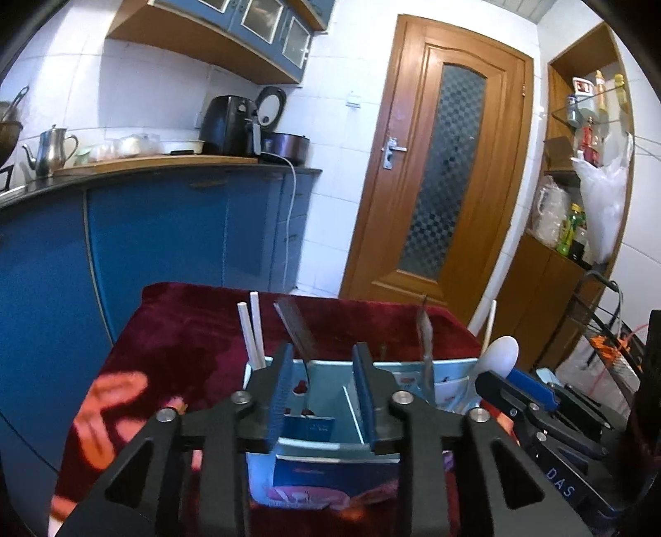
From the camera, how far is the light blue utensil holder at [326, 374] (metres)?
0.161 meters

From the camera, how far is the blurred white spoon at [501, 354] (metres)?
0.151 meters

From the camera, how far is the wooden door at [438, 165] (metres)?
1.160 meters

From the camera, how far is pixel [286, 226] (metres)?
1.254 meters

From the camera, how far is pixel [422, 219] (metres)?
1.301 meters

